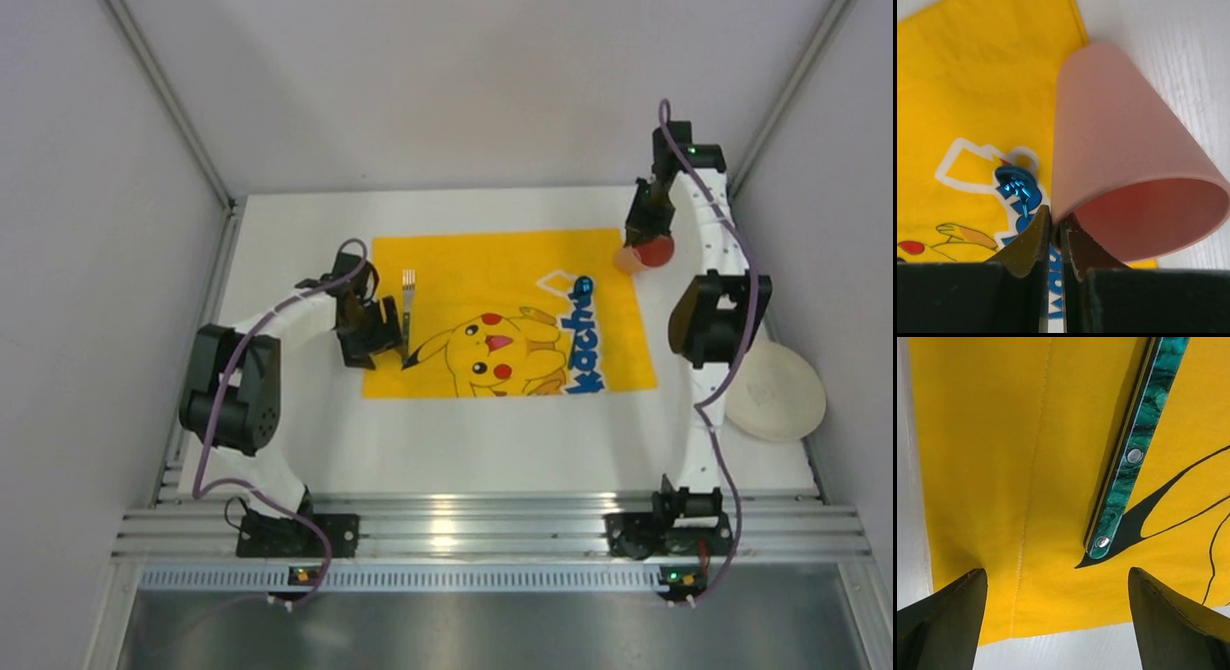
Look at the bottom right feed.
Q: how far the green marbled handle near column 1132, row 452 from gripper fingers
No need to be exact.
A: Close to 0.06 m.
